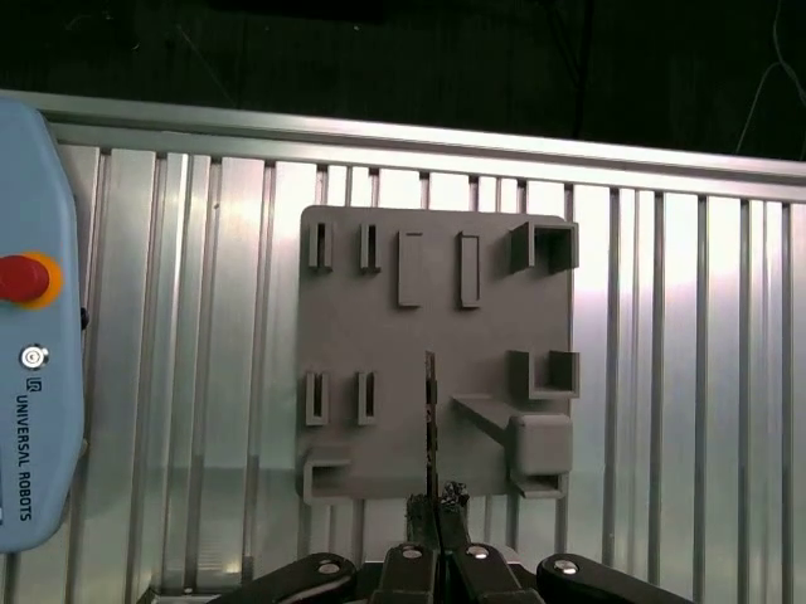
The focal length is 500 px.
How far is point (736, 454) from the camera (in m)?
0.41
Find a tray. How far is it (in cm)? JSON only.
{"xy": [379, 327], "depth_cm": 37.4}
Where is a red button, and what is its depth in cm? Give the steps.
Position in the image: (22, 278)
Endpoints: (25, 257), (25, 301)
Size in pixels = 301 - 257 = 44 px
Physical size ≈ 2.7 cm
Distance from the camera = focal length · physical size / size in pixels = 500 · 2.7 / 44 = 30.7 cm
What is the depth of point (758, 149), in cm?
133.7
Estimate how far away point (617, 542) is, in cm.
39.3
